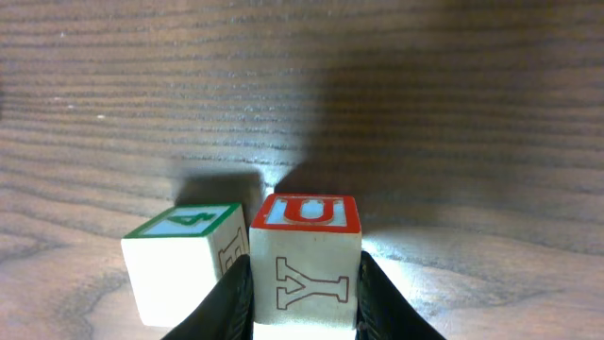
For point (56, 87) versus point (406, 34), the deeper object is point (56, 87).
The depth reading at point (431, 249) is 4 in.
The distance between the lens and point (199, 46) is 4 in.
